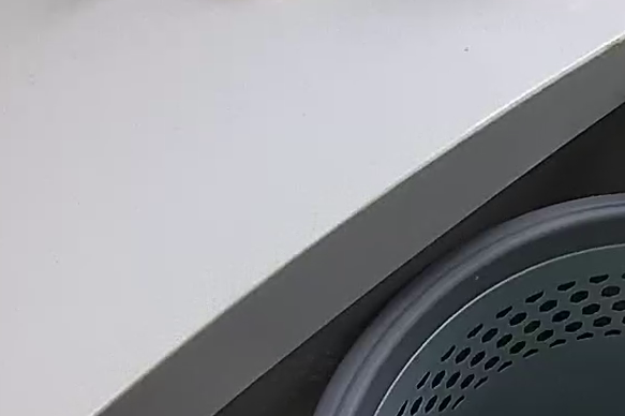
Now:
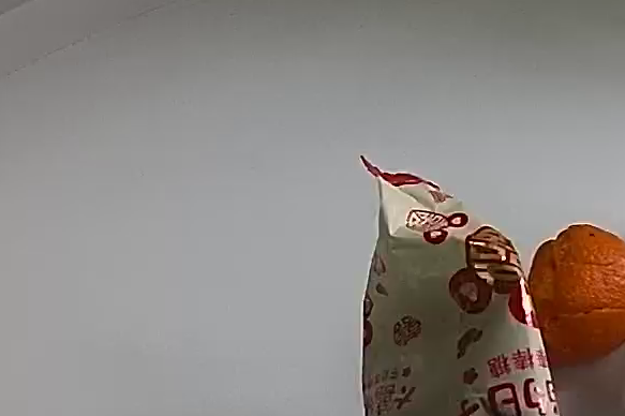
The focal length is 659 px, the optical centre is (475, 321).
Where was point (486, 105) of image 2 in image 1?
out of view
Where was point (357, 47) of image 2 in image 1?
out of view
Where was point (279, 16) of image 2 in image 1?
out of view
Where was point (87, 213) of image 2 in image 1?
out of view
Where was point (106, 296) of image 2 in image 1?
out of view
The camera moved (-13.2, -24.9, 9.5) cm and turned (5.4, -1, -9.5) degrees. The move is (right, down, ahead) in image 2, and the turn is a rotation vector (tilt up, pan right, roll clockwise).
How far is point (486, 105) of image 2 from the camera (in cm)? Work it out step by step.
Match in image 1: out of view, so can't triangulate
Estimated depth: about 29.2 cm
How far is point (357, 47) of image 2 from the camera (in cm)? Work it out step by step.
Match in image 1: out of view, so can't triangulate
Estimated depth: about 31.4 cm
